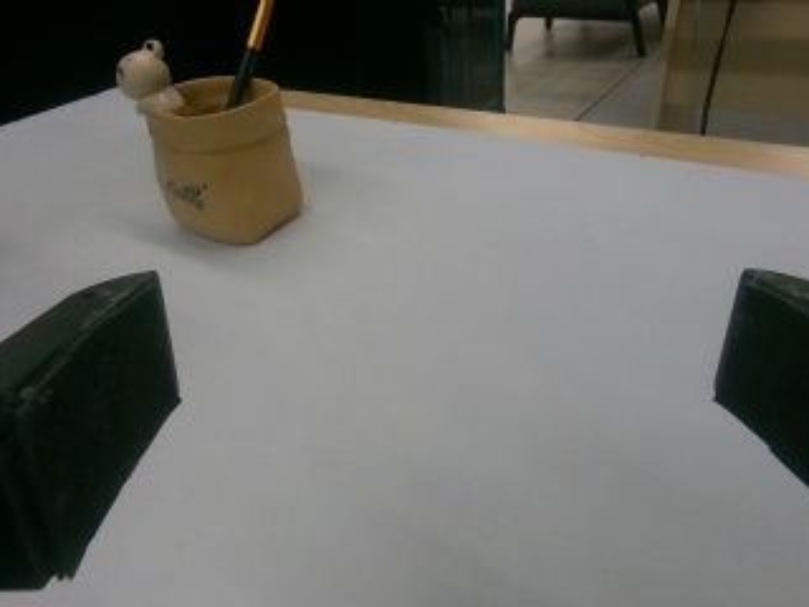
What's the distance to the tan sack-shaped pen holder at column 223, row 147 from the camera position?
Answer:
28.6 centimeters
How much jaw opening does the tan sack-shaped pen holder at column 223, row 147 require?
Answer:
7.7 centimeters
